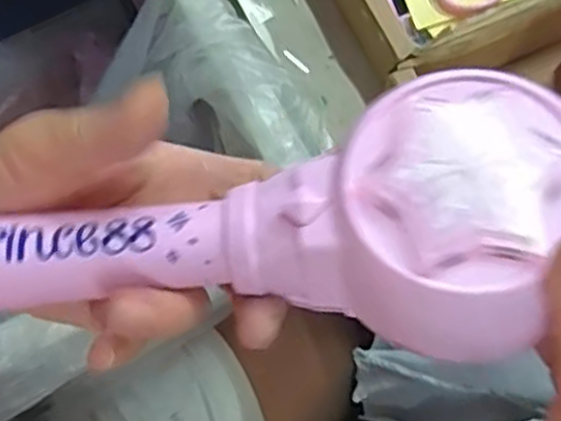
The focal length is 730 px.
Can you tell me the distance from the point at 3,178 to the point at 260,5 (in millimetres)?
251

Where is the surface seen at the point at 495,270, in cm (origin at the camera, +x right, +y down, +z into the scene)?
(5.7, 1.6, 19.2)

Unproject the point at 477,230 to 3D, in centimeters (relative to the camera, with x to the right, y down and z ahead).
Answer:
(5.2, 0.5, 19.1)

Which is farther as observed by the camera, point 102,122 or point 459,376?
point 459,376

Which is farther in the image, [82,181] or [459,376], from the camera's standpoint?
[459,376]

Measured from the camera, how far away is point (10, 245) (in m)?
0.239

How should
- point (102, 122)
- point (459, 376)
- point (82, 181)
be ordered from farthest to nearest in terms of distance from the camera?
1. point (459, 376)
2. point (82, 181)
3. point (102, 122)

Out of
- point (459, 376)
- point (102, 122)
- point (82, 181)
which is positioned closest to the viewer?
point (102, 122)

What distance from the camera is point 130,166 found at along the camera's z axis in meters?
0.262

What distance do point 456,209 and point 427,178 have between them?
0.041 feet

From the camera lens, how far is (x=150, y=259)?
232mm

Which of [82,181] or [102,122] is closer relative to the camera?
[102,122]

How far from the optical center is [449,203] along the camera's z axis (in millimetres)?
194

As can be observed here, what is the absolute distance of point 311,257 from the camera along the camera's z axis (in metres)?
0.214

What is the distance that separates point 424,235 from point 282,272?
0.047m

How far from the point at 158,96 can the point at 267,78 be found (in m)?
0.190

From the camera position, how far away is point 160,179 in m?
0.269

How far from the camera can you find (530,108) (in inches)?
8.23

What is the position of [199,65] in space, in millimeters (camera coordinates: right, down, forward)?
(-46, -81, 414)

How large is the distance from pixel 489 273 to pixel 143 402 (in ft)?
1.257

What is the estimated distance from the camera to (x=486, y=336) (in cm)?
20.5

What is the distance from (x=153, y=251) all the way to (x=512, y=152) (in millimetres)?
113

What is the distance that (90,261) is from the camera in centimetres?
23.6
